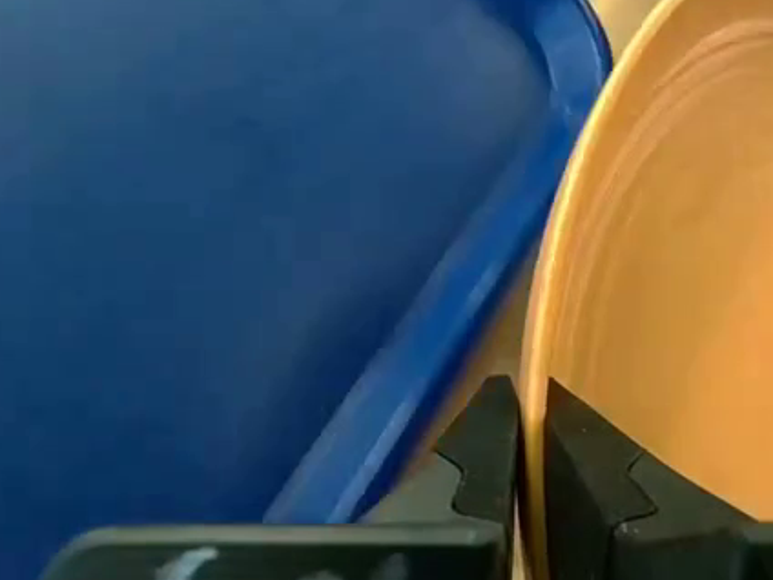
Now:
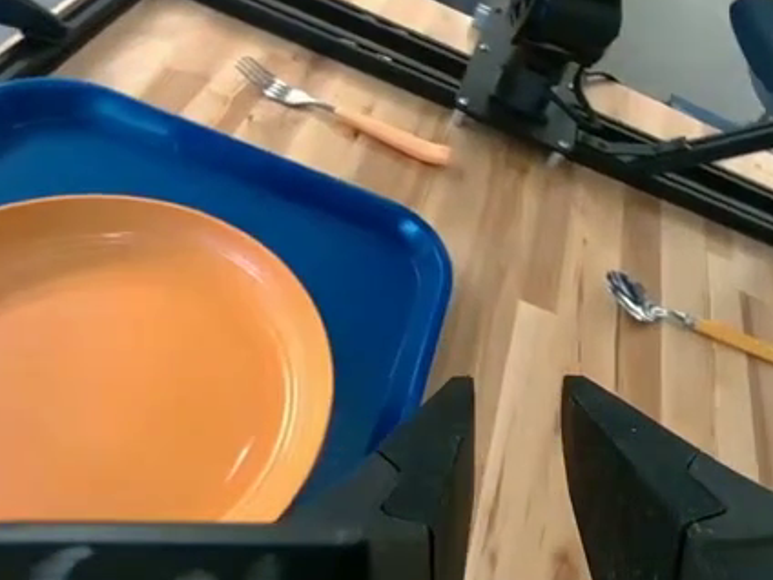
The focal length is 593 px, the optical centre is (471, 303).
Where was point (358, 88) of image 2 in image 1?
out of view
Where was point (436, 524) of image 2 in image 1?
on the gripper
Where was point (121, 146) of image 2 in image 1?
out of view
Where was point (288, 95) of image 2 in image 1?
out of view
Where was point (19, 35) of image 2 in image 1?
out of view
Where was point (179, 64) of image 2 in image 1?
out of view
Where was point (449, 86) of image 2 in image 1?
out of view
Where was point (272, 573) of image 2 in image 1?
on the gripper
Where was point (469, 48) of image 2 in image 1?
out of view
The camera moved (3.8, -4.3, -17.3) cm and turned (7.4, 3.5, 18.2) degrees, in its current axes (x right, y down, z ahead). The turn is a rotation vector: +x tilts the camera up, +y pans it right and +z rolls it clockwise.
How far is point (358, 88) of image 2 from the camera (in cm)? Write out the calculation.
In image 1: out of view, so can't triangulate
Depth by eye ≈ 57.7 cm
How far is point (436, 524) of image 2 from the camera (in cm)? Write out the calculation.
In image 1: it moves with the camera, so can't triangulate
Depth by eye ≈ 5.9 cm
